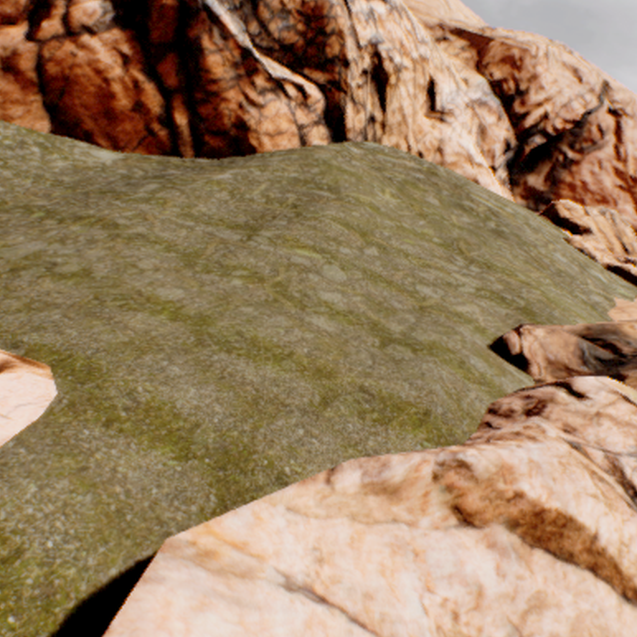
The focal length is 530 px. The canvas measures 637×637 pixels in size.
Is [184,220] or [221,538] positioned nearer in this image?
[221,538]

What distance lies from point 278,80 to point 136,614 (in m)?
29.1

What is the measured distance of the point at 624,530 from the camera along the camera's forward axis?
7.60 m

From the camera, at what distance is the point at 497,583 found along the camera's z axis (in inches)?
261

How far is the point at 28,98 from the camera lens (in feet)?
87.2

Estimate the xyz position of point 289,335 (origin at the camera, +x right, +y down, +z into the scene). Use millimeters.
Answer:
(-644, 386, 11828)

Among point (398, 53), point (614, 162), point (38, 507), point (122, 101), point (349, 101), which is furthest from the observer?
point (614, 162)

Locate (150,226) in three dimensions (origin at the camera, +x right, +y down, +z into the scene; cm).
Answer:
(-545, -299, 1725)

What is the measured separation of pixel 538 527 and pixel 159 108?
27.4 metres

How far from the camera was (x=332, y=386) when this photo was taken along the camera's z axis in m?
10.2

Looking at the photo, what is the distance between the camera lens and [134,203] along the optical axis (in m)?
19.3

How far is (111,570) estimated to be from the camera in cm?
610

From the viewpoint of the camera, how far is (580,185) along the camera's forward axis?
50.8m

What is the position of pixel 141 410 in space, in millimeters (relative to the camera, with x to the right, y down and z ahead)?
(-2890, 1492, 8642)

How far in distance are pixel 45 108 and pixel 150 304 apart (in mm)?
20568

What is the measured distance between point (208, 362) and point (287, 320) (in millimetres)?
2756

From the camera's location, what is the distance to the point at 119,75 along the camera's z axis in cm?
2721

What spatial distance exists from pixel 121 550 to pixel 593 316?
19.4 metres

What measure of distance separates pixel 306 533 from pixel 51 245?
1244 cm

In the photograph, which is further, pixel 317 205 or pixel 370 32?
pixel 370 32

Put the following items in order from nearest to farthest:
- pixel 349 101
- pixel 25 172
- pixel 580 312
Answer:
pixel 580 312 → pixel 25 172 → pixel 349 101

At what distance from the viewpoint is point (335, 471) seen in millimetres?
7388

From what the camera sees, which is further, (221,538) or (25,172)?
(25,172)
